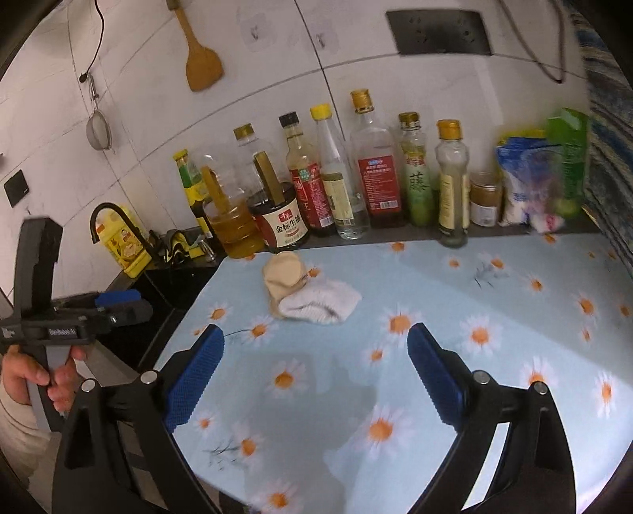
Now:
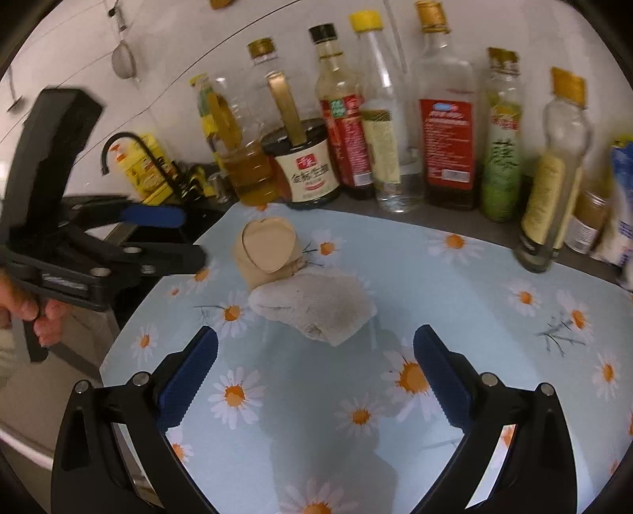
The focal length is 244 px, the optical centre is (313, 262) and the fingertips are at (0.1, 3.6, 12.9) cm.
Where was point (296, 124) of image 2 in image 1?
[277, 189]
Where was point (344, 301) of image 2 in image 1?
[341, 292]
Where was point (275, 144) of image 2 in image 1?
[261, 206]
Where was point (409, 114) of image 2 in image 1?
[352, 169]
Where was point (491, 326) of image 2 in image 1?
[436, 285]
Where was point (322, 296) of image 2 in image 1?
[329, 291]
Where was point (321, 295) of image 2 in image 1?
[328, 291]
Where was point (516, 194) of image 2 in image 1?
[431, 204]
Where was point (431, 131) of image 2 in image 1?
[368, 179]
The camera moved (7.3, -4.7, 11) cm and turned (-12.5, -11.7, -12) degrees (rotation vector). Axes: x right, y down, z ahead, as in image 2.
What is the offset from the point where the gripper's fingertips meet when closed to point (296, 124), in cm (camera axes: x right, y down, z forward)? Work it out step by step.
In image 1: (277, 189)
Lens distortion: significant, but it mostly cancels in the depth
With the camera's turn undone = (277, 189) rotated by (12.5, 11.7, 12) degrees = (349, 125)
Parallax in x = 349 - 296 = 53 px
Pixels from centre = 349 - 313 = 36 px
Depth = (focal length × move right - pixels from centre × move ahead) / parallax = (244 × 7.3 - 36 × 11) / 53 = (1781.2 - 396) / 53 = 1385.2 / 53 = 26.1 cm
Right of the camera ≈ -2.0 cm
Down from the camera ≈ -16.8 cm
Offset = (right, down, depth) - fingertips = (-2.0, -16.8, 26.1) - (0.1, 3.6, 12.9) = (-2.1, -20.4, 13.2) cm
Between the fingers? no
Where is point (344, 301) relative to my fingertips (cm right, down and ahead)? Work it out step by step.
In image 1: (341, 292)
Lens distortion: small
With the camera's turn undone = (341, 292) rotated by (12.5, 11.7, 12) degrees = (391, 250)
Parallax in y = 250 - 301 = -51 px
Pixels from centre = 250 - 262 = -12 px
Depth = (focal length × move down - pixels from centre × move ahead) / parallax = (244 × (-4.7) - (-12) × 11) / (-51) = (-1146.8 - (-132)) / (-51) = -1014.8 / (-51) = 19.9 cm
Right of the camera = (x - centre x) × depth / focal length = (344 - 313) × 19.9 / 244 = 2.5 cm
Down from the camera = (y - centre y) × depth / focal length = (301 - 262) × 19.9 / 244 = 3.2 cm
Offset = (right, down, depth) - fingertips = (2.5, 3.2, 19.9) - (0.1, 3.6, 12.9) = (2.4, -0.4, 7.0) cm
Between the fingers? no
